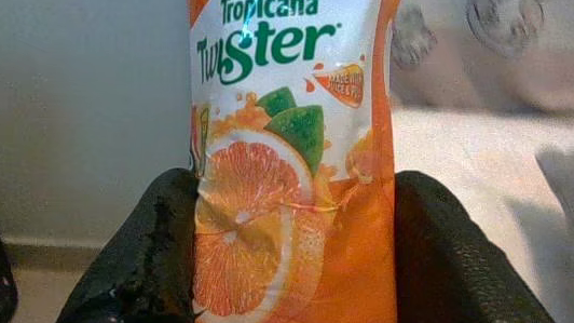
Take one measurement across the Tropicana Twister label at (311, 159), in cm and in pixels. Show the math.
Real span ≈ 3.9 cm
Edges: (194, 159), (393, 159)
Apparent span = 393 - 194 = 199 px
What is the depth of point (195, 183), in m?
0.091
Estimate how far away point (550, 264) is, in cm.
34.3
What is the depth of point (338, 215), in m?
0.077
